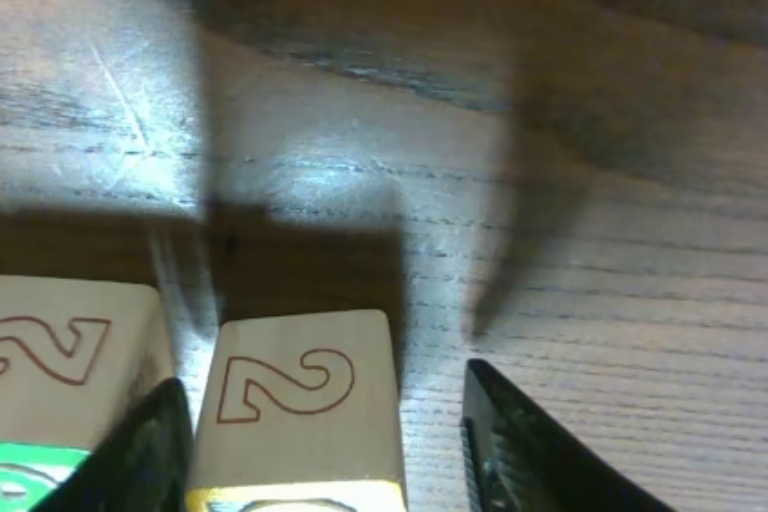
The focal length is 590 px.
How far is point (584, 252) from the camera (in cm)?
8.9
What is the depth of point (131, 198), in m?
0.088
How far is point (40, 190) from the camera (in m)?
0.088
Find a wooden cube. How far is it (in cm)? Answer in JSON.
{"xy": [300, 442], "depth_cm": 7.8}
